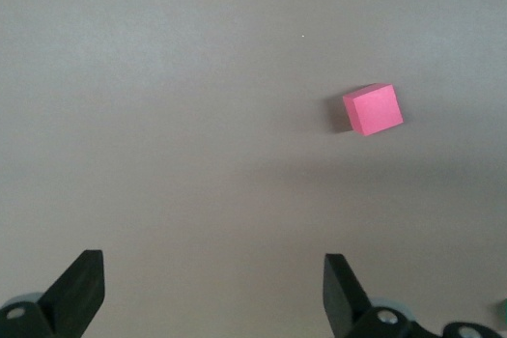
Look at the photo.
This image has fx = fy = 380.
| Camera frame vertical offset sign from the tool axis for the red cube seen at <372, 109> | Up |
| the red cube seen at <372, 109> side-to-side offset from the gripper axis | 205 mm to the right |
| tool tip to the red cube seen at <372, 109> along axis | 386 mm |
